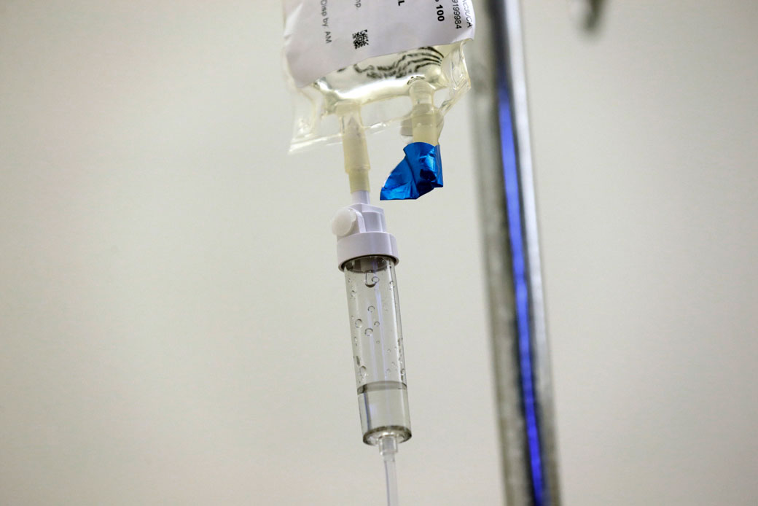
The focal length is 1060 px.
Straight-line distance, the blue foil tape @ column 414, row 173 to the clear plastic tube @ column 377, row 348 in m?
0.059 metres.
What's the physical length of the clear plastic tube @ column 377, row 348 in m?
0.060 metres.
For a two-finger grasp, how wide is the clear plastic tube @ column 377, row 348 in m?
0.016 metres.
